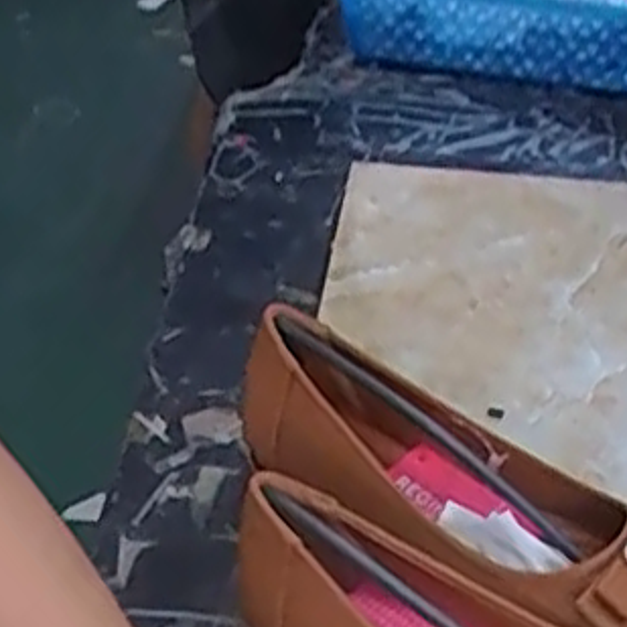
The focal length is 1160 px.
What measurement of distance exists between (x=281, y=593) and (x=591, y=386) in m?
0.236

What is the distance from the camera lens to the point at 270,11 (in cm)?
121.1

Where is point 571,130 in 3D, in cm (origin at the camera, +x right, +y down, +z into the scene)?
(18.2, -12.9, 82.0)

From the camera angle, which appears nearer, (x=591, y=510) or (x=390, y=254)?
(x=591, y=510)

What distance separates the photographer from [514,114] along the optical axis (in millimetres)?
844

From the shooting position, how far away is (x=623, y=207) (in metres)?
0.738

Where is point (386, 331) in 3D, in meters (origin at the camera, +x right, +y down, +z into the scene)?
(0.040, 0.010, 0.638)

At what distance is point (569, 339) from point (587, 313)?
0.023 metres

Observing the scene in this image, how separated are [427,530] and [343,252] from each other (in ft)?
0.878

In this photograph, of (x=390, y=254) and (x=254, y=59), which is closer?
(x=390, y=254)

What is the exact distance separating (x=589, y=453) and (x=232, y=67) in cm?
72.6

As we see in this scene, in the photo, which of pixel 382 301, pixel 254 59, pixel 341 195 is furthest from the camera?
pixel 254 59

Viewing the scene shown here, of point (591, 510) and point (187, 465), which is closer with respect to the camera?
point (591, 510)

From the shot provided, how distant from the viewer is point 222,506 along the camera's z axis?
548 millimetres

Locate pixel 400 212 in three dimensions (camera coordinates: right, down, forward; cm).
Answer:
(5.4, -6.2, 72.4)

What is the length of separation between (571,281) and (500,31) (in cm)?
28.1

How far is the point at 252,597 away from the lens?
0.449 meters

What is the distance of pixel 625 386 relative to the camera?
0.594 m

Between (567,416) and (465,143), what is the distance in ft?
0.950

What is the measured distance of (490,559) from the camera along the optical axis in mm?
451

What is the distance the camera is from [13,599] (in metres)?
0.358

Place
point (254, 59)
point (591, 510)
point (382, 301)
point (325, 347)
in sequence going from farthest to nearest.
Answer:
point (254, 59) > point (382, 301) > point (325, 347) > point (591, 510)

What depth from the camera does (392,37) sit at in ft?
2.926
